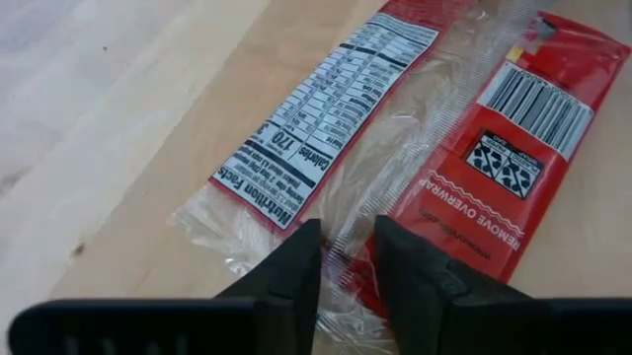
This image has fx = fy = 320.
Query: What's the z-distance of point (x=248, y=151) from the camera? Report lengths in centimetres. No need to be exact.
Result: That's 12 centimetres.
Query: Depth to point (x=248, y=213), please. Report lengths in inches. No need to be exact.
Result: The depth is 4 inches.
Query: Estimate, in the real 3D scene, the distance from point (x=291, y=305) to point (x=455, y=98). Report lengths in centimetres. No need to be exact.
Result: Just about 10 centimetres.
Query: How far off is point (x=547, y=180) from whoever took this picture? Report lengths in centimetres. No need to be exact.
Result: I'd estimate 11 centimetres.
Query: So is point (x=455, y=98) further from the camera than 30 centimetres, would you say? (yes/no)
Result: No
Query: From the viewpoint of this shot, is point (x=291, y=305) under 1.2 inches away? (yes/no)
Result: No
